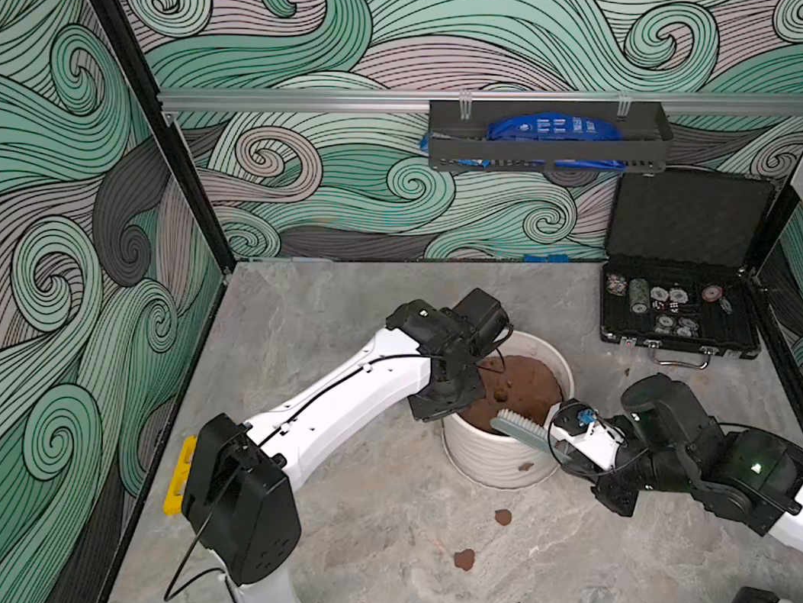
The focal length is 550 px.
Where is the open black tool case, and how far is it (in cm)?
(677, 286), 117.7 cm
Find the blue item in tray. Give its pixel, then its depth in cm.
(570, 127), 94.0 cm
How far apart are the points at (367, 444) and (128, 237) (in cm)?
52.5
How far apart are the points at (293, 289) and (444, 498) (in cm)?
56.3
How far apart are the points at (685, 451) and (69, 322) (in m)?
0.823
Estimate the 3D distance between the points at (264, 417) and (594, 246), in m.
0.911
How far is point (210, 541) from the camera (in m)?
0.476
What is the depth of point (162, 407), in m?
1.021
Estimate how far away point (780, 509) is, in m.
0.471
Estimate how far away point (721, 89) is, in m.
0.970
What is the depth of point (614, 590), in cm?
80.7
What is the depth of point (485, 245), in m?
1.243
